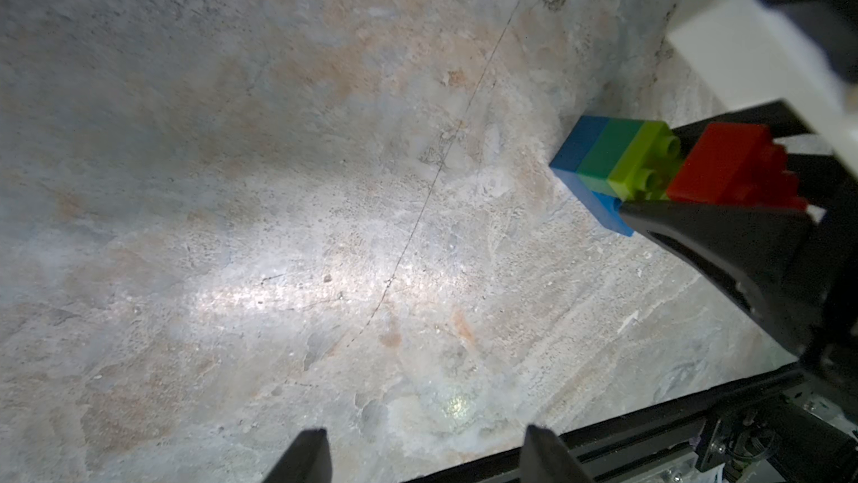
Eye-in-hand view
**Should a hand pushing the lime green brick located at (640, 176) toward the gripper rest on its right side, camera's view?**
yes

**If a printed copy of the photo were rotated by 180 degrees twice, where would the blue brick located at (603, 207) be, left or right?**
right

